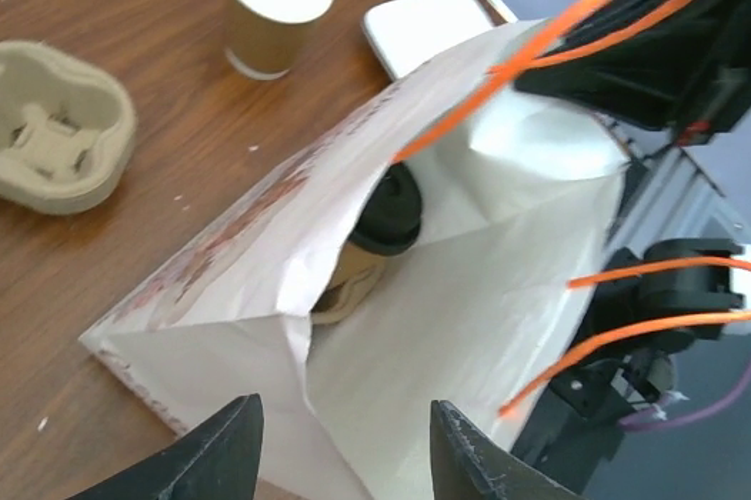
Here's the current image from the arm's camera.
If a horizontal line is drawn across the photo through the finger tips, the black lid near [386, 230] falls above it.
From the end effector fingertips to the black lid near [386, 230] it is 0.217m.
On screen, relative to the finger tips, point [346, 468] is lower.
